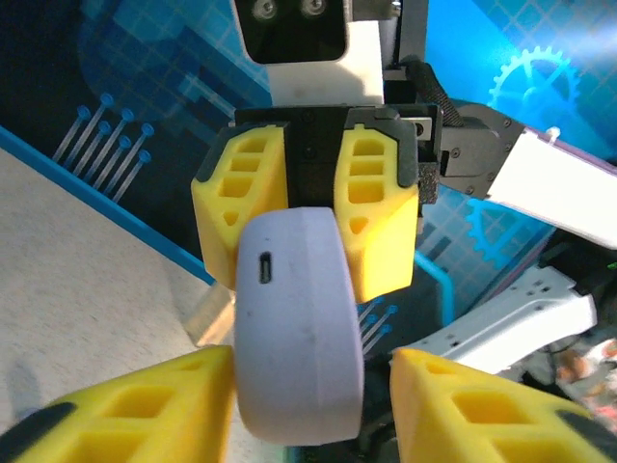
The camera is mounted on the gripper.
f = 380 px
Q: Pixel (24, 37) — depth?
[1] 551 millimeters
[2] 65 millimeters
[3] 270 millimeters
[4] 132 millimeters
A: [1] 551 millimeters
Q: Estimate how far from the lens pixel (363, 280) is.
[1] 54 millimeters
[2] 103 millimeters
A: [2] 103 millimeters
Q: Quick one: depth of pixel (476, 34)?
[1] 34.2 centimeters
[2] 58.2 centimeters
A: [2] 58.2 centimeters
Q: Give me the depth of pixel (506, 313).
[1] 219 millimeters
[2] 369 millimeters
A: [2] 369 millimeters
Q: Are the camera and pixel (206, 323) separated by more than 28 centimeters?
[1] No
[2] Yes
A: [2] Yes
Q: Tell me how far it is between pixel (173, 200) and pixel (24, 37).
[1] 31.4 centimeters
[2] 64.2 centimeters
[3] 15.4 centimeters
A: [1] 31.4 centimeters
